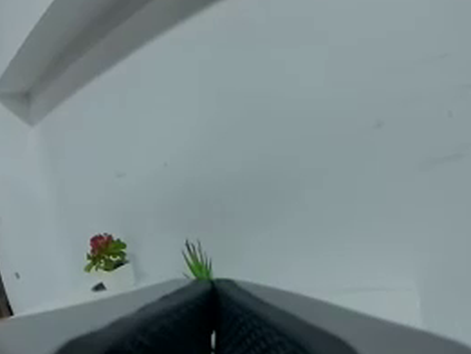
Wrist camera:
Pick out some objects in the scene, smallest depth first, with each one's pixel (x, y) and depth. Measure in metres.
green potted plant: [197, 262], 0.507 m
potted plant with red flowers: [109, 264], 0.612 m

